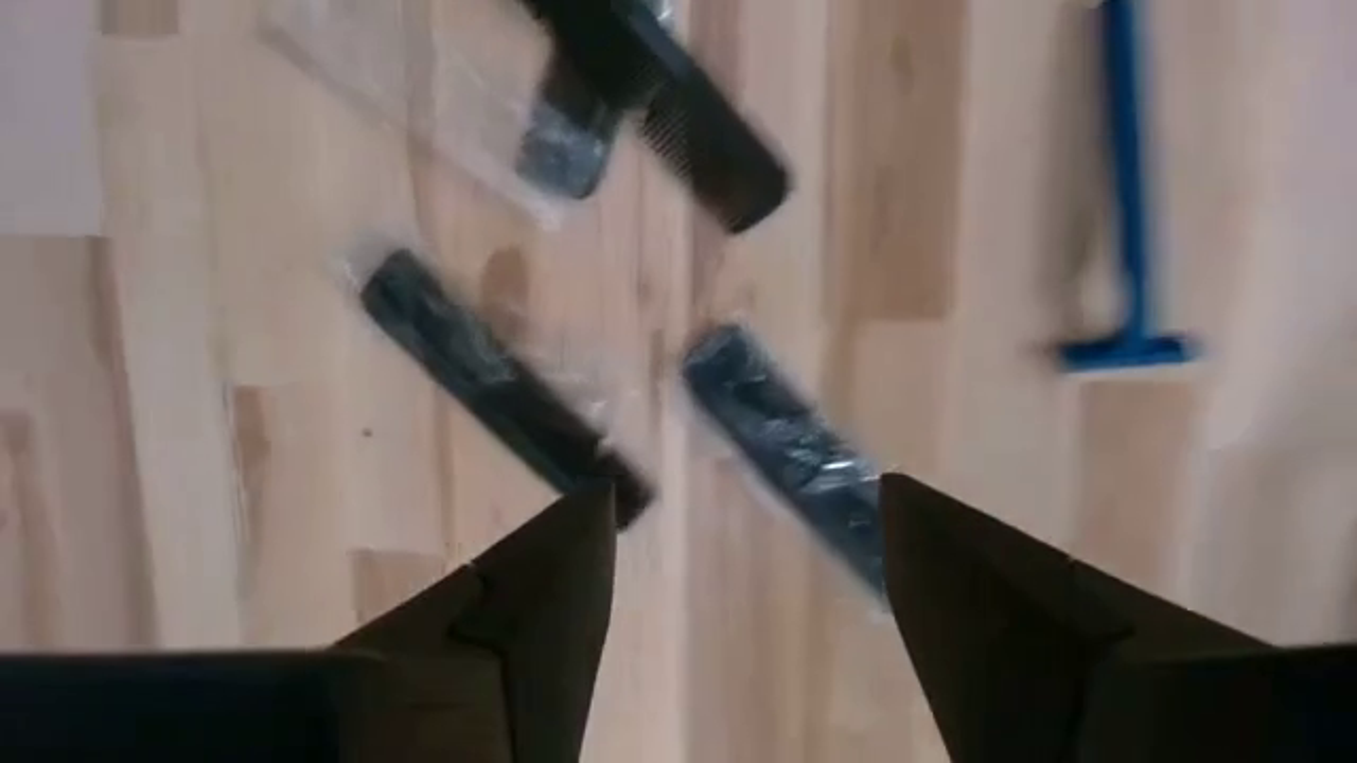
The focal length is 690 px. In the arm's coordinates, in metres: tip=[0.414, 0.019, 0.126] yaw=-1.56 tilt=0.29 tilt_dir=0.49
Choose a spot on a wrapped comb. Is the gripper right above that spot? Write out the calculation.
Wrapped comb: at (796, 458)
Going straight down, the gripper lands at: (772, 396)
Error right in the picture ≈ 0.008 m
Error up in the picture ≈ -0.021 m
Picture right, in the arm's axes = (cos(yaw), sin(yaw)) = (cos(-1.56), sin(-1.56)) = (0.011, -1.000)
Picture up, in the arm's axes = (-sin(yaw), cos(yaw)) = (1.000, 0.011)
Move = error right * picture right + error up * picture up = 0.008 * (0.011, -1.000) + (-0.021) * (1.000, 0.011) = (-0.021, -0.008) m
New position = tip + move = (0.414, 0.019) + (-0.021, -0.008) = (0.393, 0.011) m
Distance to move = sqrt((-0.021)^2 + (-0.008)^2) = 0.022 m
Lined up (within 0.02 m)? 0.022 >= 0.02, so no
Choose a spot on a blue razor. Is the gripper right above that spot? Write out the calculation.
Blue razor: at (1122, 191)
Going straight down, the gripper lands at: (772, 396)
Error right in the picture ≈ 0.106 m
Error up in the picture ≈ 0.066 m
Picture right, in the arm's axes = (cos(yaw), sin(yaw)) = (cos(-1.56), sin(-1.56)) = (0.011, -1.000)
Picture up, in the arm's axes = (-sin(yaw), cos(yaw)) = (1.000, 0.011)
Move = error right * picture right + error up * picture up = 0.106 * (0.011, -1.000) + 0.066 * (1.000, 0.011) = (0.067, -0.105) m
New position = tip + move = (0.414, 0.019) + (0.067, -0.105) = (0.481, -0.086) m
Distance to move = sqrt(0.067^2 + (-0.105)^2) = 0.125 m
Lined up (within 0.02 m)? 0.125 >= 0.02, so no
